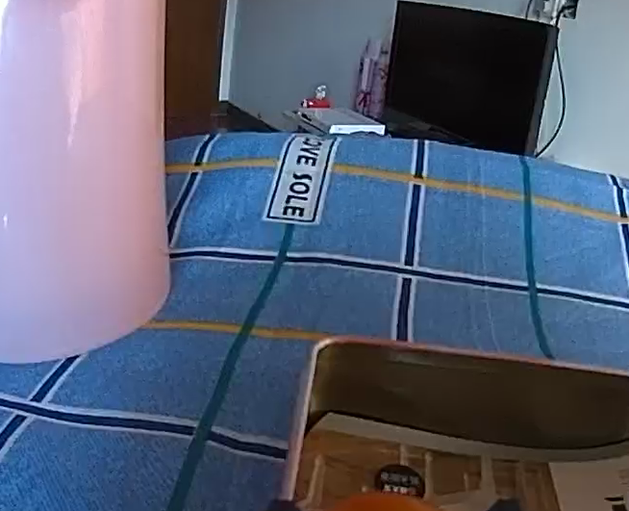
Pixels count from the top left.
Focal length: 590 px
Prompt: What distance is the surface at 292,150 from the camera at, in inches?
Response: approx. 16.2in

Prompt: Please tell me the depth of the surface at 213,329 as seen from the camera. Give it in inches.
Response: approx. 11.5in

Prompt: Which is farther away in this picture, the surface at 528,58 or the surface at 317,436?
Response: the surface at 528,58

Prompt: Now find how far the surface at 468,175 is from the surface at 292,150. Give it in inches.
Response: approx. 4.9in

